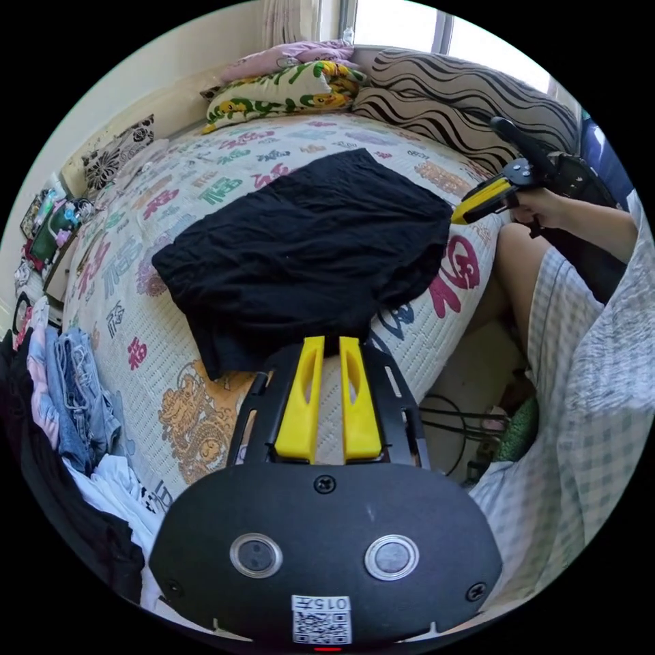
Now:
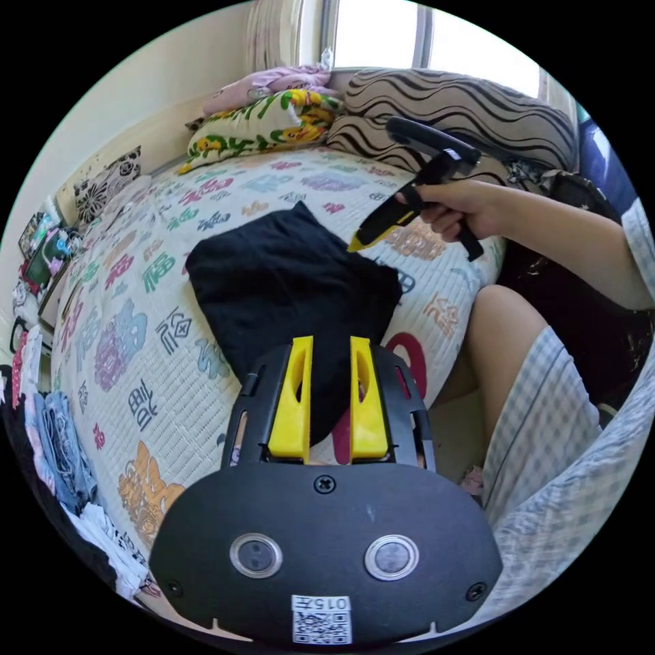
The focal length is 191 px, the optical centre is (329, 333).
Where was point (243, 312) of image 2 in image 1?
[342, 205]
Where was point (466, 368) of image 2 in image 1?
[498, 288]
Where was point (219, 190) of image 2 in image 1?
[263, 137]
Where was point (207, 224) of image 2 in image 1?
[268, 157]
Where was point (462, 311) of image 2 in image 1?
[492, 236]
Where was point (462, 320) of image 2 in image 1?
[493, 242]
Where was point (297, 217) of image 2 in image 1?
[362, 155]
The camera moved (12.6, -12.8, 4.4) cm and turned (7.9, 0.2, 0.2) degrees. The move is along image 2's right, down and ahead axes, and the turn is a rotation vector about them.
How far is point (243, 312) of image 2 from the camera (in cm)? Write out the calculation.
Same point in image 1: (342, 205)
Lens distortion: too large to triangulate
Depth ≈ 22.5 cm
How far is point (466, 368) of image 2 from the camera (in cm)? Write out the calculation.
Same point in image 1: (498, 288)
Lens distortion: too large to triangulate
Depth ≈ 30.0 cm
